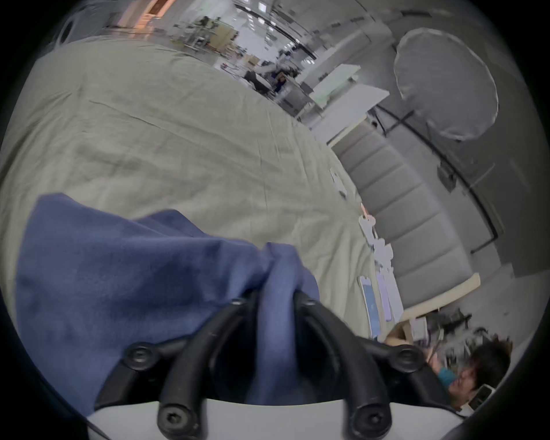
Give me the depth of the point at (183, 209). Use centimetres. 14.6 centimetres
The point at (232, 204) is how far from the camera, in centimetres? 19.6 centimetres
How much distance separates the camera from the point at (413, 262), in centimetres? 50.6 centimetres
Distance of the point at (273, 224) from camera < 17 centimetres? Nope
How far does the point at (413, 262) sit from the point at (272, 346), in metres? 0.727 metres
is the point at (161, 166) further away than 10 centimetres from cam Yep
